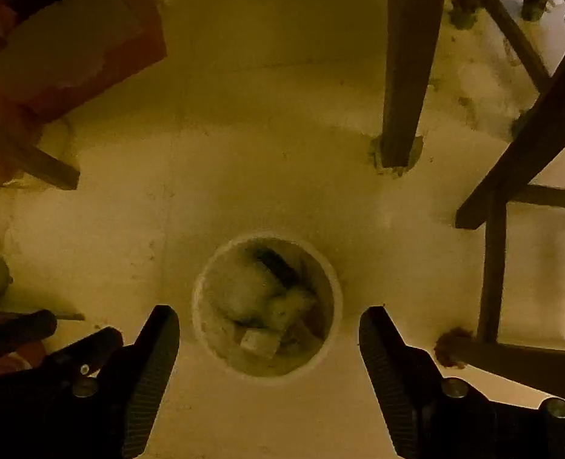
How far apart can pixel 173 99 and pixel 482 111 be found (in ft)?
1.981

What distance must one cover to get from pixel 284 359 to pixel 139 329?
29.7 cm

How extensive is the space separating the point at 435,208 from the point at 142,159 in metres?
0.546

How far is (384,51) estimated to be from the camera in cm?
64.5

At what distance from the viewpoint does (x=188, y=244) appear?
62.8cm

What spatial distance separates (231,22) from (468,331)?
768 mm

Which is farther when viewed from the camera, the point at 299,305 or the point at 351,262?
the point at 351,262

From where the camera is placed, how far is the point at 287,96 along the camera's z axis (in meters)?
0.658

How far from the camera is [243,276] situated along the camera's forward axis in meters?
0.482

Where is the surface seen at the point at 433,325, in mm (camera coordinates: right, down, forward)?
(236, 150, 536)

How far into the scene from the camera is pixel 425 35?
0.954 ft

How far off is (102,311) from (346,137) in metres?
0.546

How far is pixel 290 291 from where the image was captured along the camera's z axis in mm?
470

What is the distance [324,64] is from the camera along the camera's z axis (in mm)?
660

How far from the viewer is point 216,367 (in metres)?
0.578

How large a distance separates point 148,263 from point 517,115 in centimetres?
73.6

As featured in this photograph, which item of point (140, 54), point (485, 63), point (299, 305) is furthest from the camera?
point (140, 54)

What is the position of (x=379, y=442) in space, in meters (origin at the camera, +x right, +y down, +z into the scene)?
(0.158, 0.340, 0.512)

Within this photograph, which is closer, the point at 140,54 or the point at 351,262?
the point at 351,262

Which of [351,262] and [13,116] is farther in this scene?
[13,116]

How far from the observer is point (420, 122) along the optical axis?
0.605 meters

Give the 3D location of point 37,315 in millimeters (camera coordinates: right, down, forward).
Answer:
(-177, 64, 223)

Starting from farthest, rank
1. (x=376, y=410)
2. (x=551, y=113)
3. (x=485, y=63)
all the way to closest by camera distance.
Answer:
(x=485, y=63) > (x=376, y=410) > (x=551, y=113)
